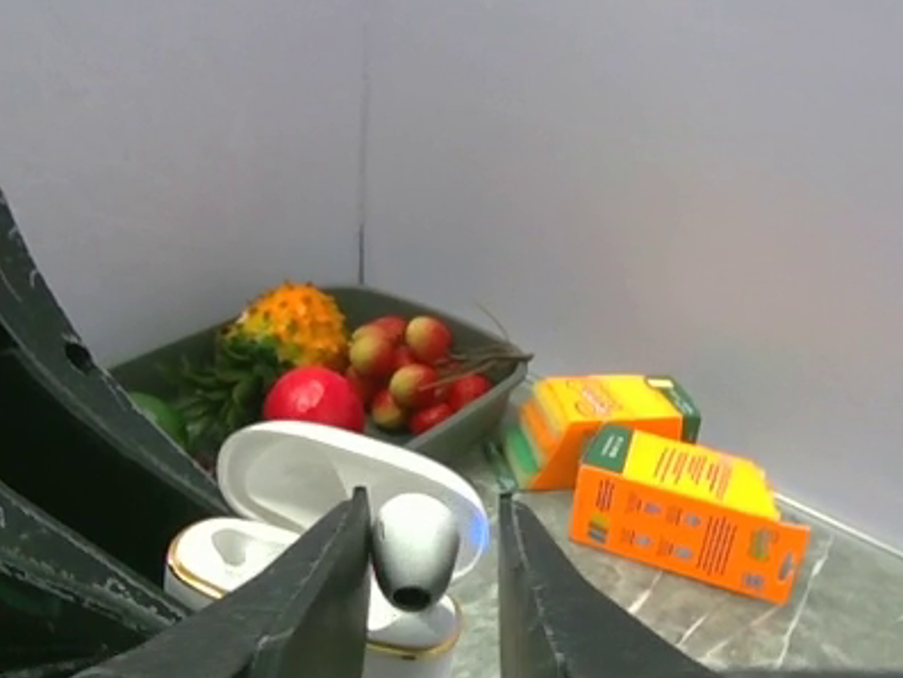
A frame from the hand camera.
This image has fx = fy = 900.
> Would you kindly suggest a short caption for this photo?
Gripper holding an earbud near its case
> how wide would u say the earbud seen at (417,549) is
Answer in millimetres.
13
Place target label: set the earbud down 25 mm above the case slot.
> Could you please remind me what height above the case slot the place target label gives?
The label gives a height of 25 mm above the case slot.
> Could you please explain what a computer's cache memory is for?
Cache memory keeps frequently used data close to the processor so it can be reached more quickly.
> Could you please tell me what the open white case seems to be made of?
It seems to be made of smooth, glossy plastic.
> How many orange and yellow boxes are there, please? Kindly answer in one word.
Two
